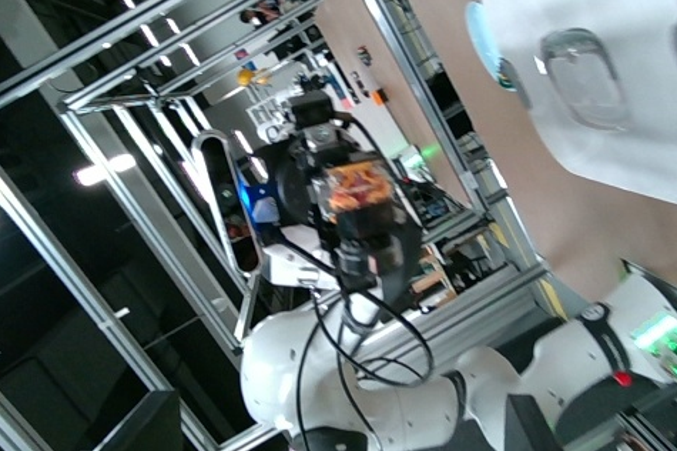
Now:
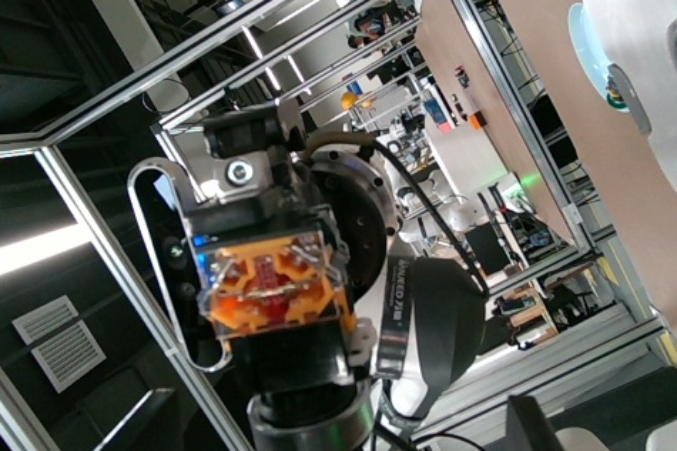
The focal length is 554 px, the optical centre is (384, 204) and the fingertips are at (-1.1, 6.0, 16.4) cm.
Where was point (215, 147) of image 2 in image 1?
[298, 121]
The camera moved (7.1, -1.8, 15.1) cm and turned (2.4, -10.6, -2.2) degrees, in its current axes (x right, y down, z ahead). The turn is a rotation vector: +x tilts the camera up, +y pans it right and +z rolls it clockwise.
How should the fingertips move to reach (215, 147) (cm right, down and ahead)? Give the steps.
Same point in image 1: (298, 121)
Lens distortion: small
Without the rotation = (298, 121) rotated by (-2.4, 10.6, 2.2) degrees = (404, 144)
Shift in x = 404 - 215 = 189 px
Pixels from centre = 404 - 384 = 20 px
Depth = (focal length * move right - pixels from centre * move ahead) / shift = (554 * 7.1 - 20 * 15.1) / 189 = (3933.4 - 302) / 189 = 3631.4 / 189 = 19.2 cm
Right of the camera = (x - centre x) * depth / focal length = (215 - 384) * 19.2 / 554 = -5.9 cm
Down from the camera = (y - centre y) * depth / focal length = (147 - 204) * 19.2 / 554 = -2.0 cm
Offset = (right, down, depth) - fingertips = (-5.9, -2.0, 19.2) - (-1.1, 6.0, 16.4) = (-4.8, -8.0, 2.8) cm
Between the fingers? no
